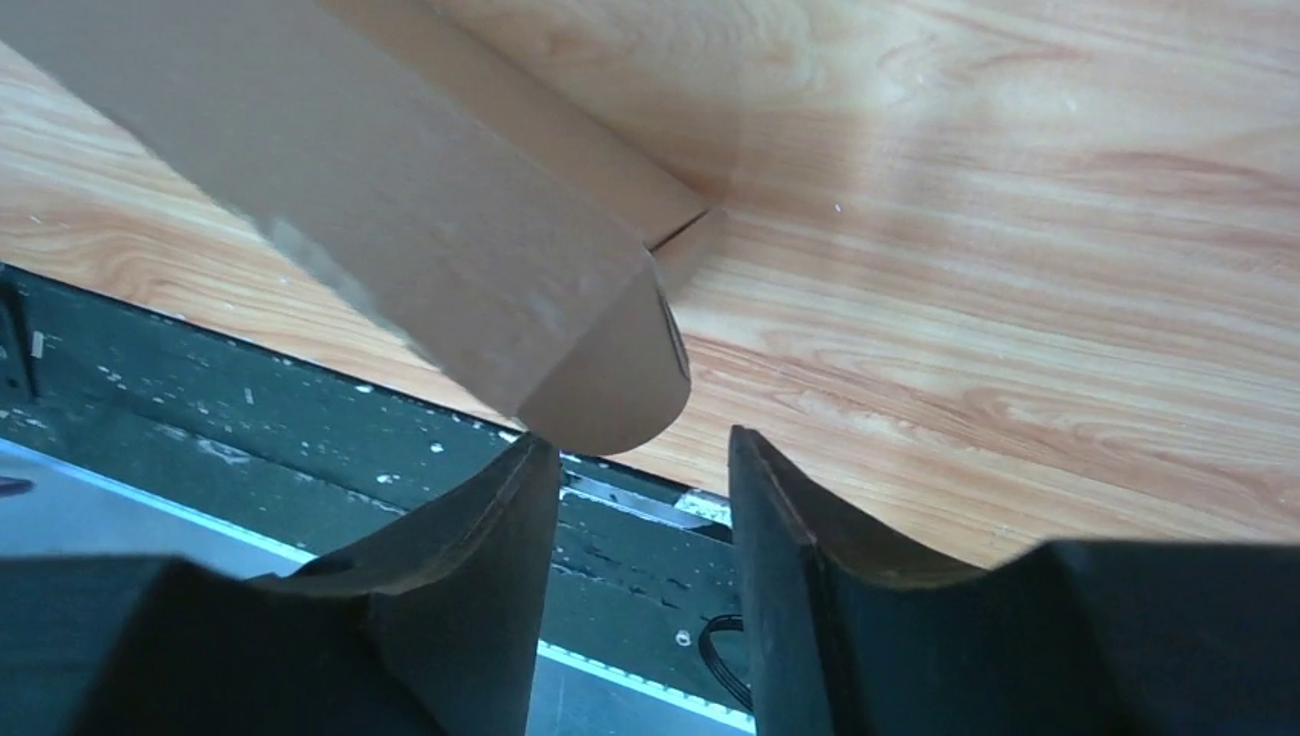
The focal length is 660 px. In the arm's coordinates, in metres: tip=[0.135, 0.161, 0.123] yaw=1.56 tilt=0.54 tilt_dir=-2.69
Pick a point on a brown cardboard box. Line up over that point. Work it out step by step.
Brown cardboard box: at (413, 169)
Spot straight below the gripper: (707, 301)
Error right in the picture ~ -0.042 m
Error up in the picture ~ 0.060 m
Picture right, in the arm's axes = (cos(yaw), sin(yaw)) = (cos(1.56), sin(1.56)) = (0.011, 1.000)
Picture up, in the arm's axes = (-sin(yaw), cos(yaw)) = (-1.000, 0.011)
Move = error right * picture right + error up * picture up = -0.042 * (0.011, 1.000) + 0.060 * (-1.000, 0.011) = (-0.060, -0.041) m
Target = tip + move = (0.135, 0.161) + (-0.060, -0.041) = (0.075, 0.120) m
Length of the move = sqrt((-0.060)**2 + (-0.041)**2) = 0.073 m
Lined up before moving (within 0.02 m)? 0.073 >= 0.02, so no
